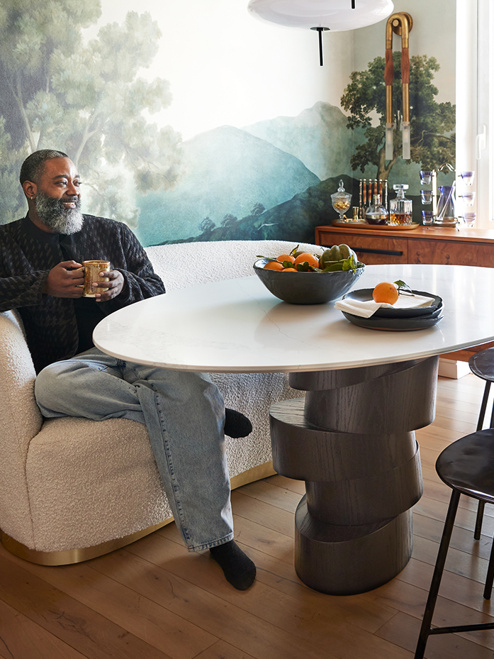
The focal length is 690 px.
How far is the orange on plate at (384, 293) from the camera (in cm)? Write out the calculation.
Edges: (372, 294), (399, 294)
Actual size ≈ 7.1 cm
Size in the image = 399 - 372 = 27 px
Depth = focal length * actual size / size in the image = 690 * 7.1 / 27 = 181.4 cm
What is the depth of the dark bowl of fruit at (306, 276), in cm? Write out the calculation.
Edges: (254, 270), (364, 266)
Actual size ≈ 31.9 cm
Size in the image = sqrt((364 - 254)^2 + (270 - 266)^2) = 110 px
Depth = focal length * actual size / size in the image = 690 * 31.9 / 110 = 200.1 cm
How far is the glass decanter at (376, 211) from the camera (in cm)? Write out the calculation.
Edges: (376, 194), (376, 224)
Actual size ≈ 18.0 cm
Size in the image = 224 - 194 = 30 px
Depth = focal length * actual size / size in the image = 690 * 18.0 / 30 = 414.0 cm
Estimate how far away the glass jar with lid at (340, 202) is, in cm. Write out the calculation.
Edges: (341, 179), (341, 220)
Actual size ≈ 25.1 cm
Size in the image = 220 - 179 = 41 px
Depth = focal length * actual size / size in the image = 690 * 25.1 / 41 = 422.4 cm
